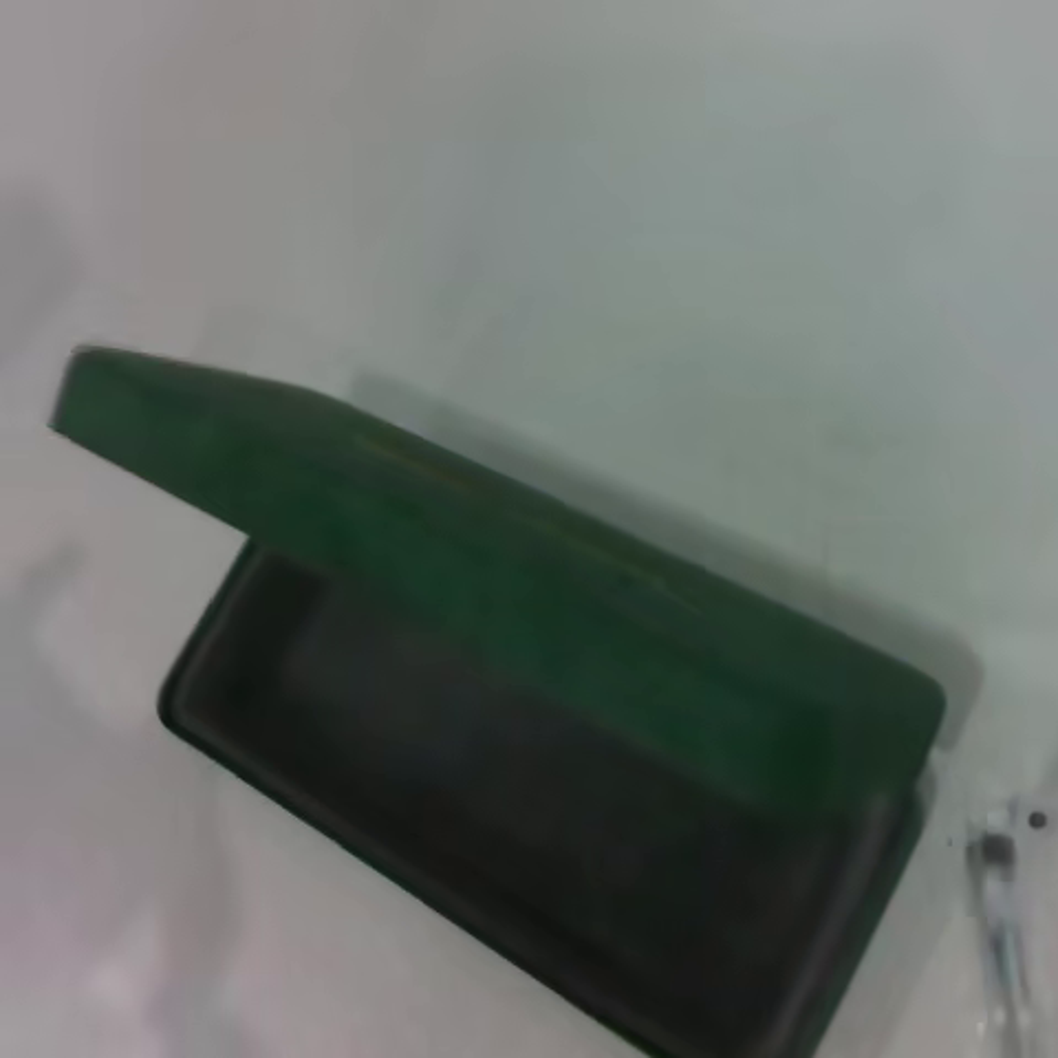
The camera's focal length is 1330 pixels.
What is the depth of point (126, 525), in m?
0.326
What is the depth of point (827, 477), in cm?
26.8
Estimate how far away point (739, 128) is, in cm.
30.1
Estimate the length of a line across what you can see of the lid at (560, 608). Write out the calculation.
True size ≈ 16.2 cm
Edges: (67, 377), (915, 775)
Size in pixels = sqrt((915 - 67)^2 + (775 - 377)^2) = 937 px
